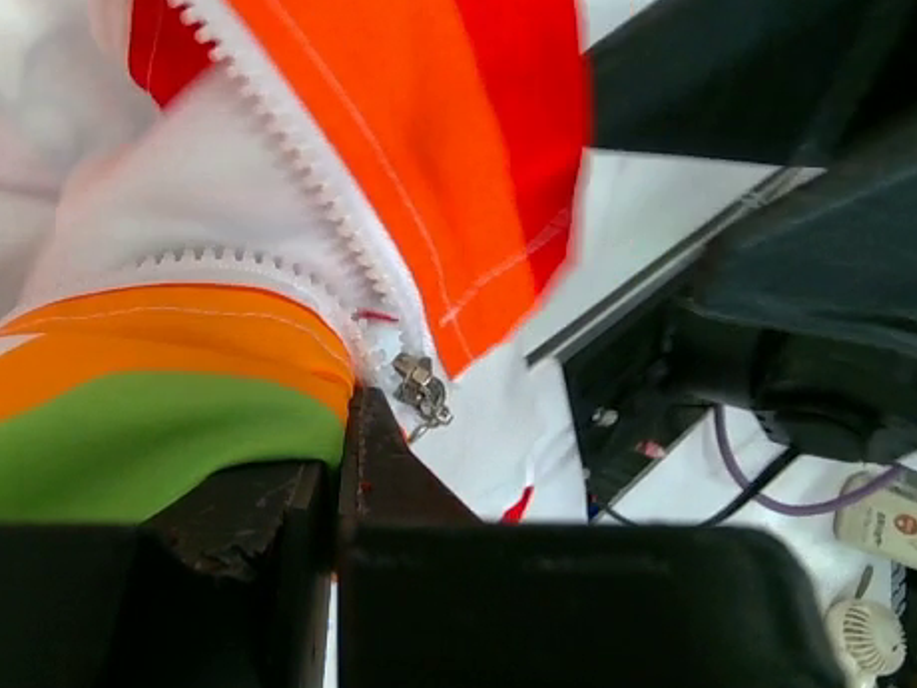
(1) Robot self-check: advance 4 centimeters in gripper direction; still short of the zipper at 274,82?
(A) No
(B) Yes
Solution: A
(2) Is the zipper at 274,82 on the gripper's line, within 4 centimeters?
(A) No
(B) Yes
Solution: A
